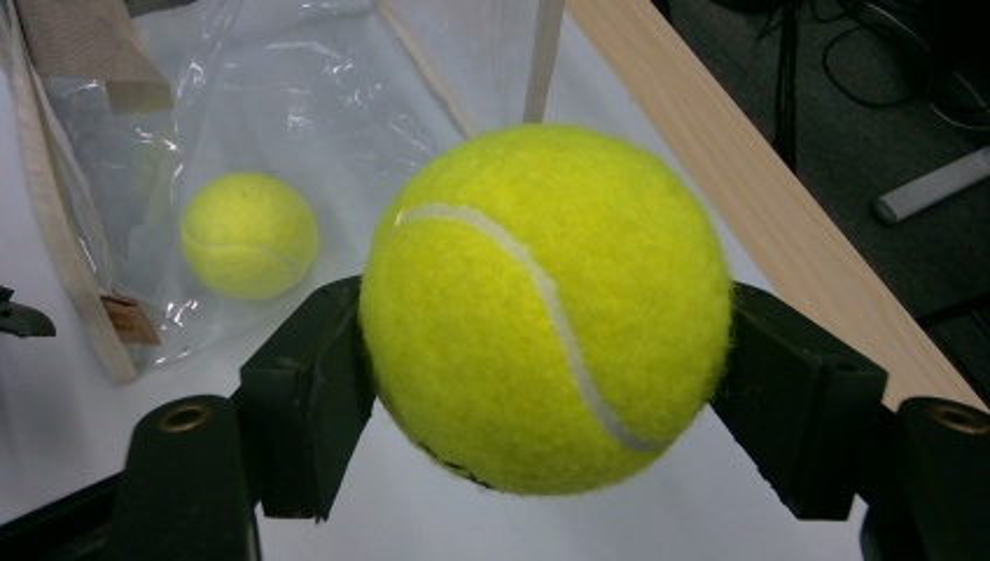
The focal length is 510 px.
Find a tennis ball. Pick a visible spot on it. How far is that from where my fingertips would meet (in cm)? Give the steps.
Where the fingertips would meet: at (534, 309), depth ≈ 11.2 cm
Tennis ball: at (248, 223), depth ≈ 24.1 cm
Ahead = object depth - fingertip depth = 24.1 - 11.2 = 12.9 cm
Right of the fingertips ≈ -12.6 cm
Down from the fingertips ≈ -3.4 cm
Straight-line distance = √(ahead² + right² + down²) = √(12.9² + (-12.6)² + (-3.4)²) = 18.4 cm
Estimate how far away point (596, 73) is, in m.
0.39
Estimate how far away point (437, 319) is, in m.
0.07
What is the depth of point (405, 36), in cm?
37.4
